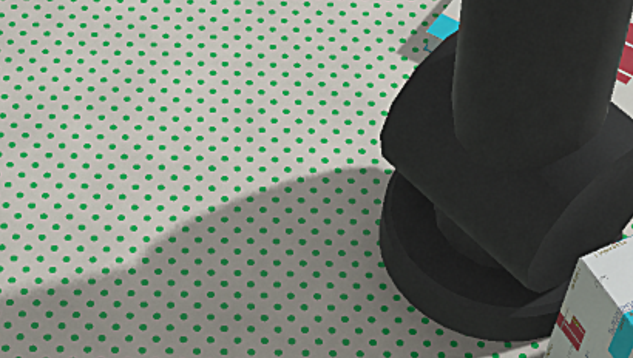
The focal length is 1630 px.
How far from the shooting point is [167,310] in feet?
3.137

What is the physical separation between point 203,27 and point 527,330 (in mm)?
312

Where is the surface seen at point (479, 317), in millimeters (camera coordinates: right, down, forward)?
(93, 79, 938)

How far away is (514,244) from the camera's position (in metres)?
0.880

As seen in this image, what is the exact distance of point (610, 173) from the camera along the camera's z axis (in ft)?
2.851

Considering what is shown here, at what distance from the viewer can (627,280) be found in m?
0.851

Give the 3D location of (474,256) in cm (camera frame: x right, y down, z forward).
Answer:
(9.1, 4.5, 94.8)

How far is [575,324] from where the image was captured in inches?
34.98

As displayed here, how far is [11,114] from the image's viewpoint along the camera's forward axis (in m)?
1.038

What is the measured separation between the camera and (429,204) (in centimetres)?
97.4

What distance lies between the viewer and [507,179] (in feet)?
2.870

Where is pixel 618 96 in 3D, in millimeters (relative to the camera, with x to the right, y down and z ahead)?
(193, -53, 1058)

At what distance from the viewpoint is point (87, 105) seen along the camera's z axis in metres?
1.047
